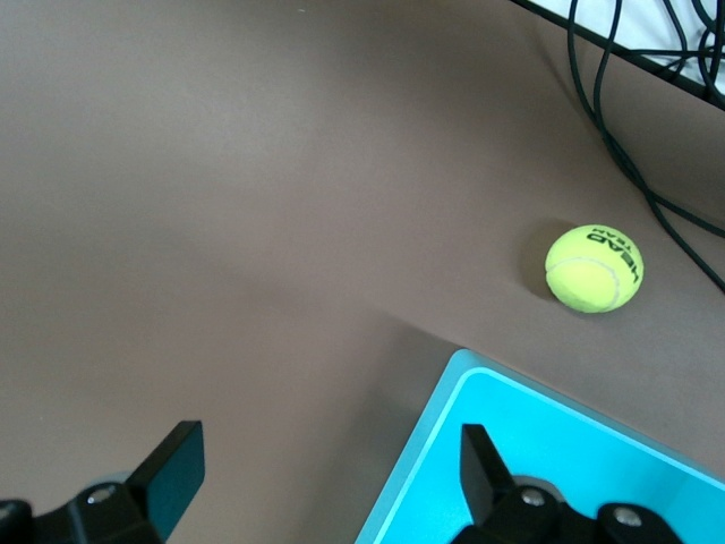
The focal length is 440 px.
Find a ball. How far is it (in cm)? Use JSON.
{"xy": [593, 266], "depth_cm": 30.9}
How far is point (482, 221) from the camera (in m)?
0.369
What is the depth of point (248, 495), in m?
0.401
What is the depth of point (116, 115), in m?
0.390
